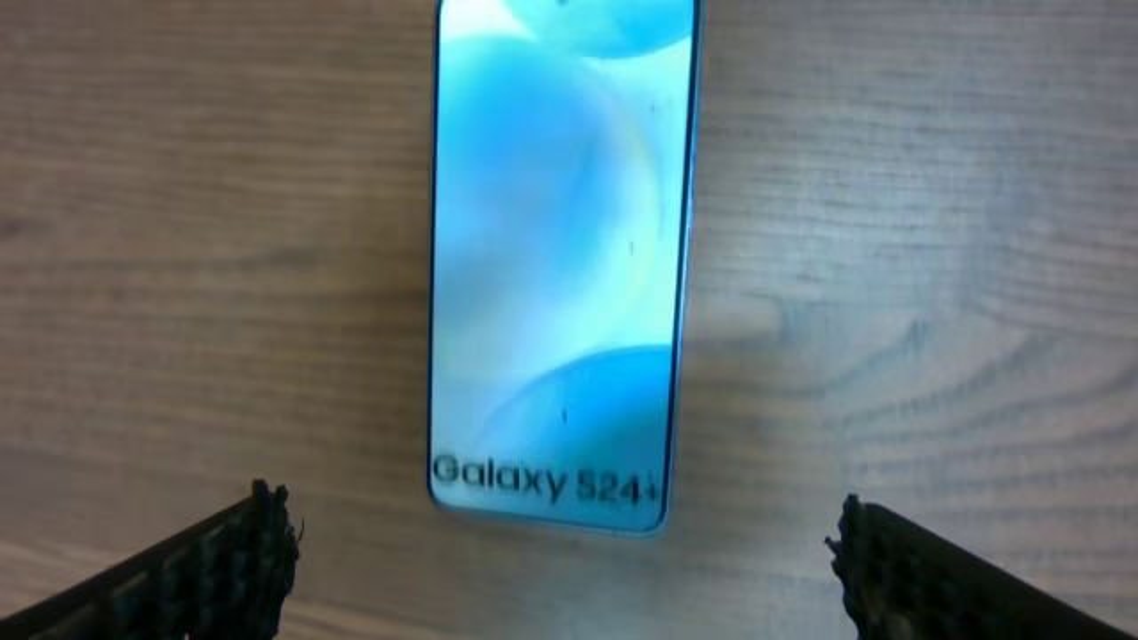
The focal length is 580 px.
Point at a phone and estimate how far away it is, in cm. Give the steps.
Location: (566, 73)
Edges: (432, 257), (684, 268)
Apparent size = √((684 − 432)² + (268 − 257)²) = 252 px
Actual size ≈ 7.5 cm
Distance from the camera = focal length × actual size / apparent size = 580 × 7.5 / 252 = 17.3 cm
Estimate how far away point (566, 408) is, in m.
0.172
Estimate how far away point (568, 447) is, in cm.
17.4
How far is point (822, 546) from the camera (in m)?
0.175
